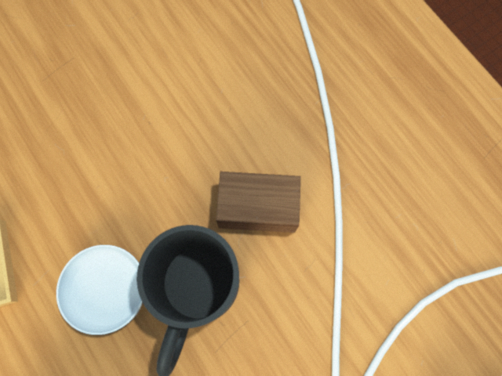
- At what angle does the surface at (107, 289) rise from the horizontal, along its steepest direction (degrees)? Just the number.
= 0
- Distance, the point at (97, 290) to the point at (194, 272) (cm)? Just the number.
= 8.4
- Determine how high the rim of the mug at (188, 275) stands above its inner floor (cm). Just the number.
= 8.1
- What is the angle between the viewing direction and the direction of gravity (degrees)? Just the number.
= 15
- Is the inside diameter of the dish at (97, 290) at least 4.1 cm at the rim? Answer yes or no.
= Yes.
